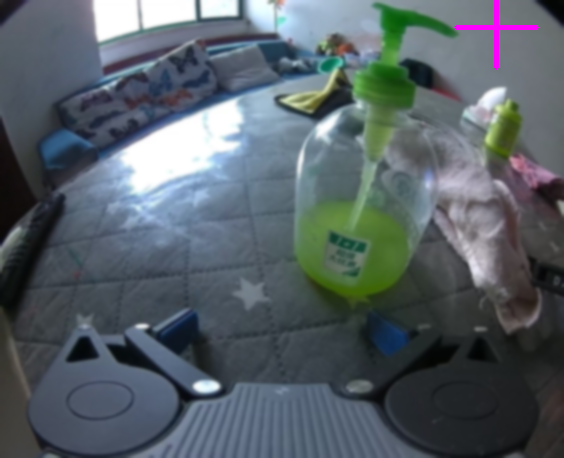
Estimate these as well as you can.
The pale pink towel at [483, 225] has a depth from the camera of 16 centimeters.
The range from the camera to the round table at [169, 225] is 22 centimeters.
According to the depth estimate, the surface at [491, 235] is 15 centimeters from the camera.
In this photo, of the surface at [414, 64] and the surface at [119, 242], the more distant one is the surface at [414, 64].
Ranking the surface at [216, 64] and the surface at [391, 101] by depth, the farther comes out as the surface at [216, 64].
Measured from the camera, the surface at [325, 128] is 12 centimeters away.
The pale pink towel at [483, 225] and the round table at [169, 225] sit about 26 centimeters from each other.
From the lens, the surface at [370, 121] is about 11 centimeters away.
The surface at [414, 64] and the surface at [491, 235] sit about 238 centimeters from each other.
